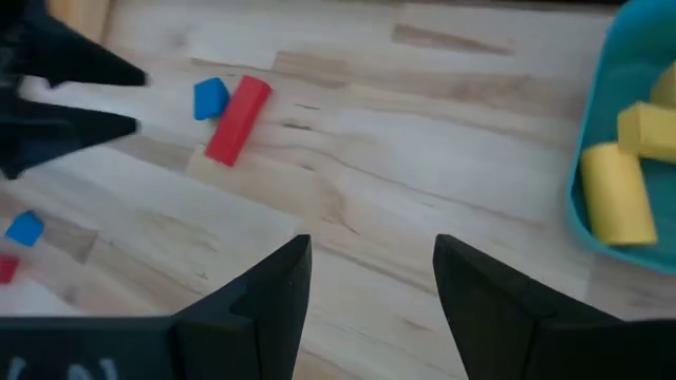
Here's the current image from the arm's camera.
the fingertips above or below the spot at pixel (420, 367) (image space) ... above
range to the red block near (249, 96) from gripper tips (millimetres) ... 272
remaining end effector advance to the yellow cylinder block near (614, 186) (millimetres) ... 93
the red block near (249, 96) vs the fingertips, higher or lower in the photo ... higher
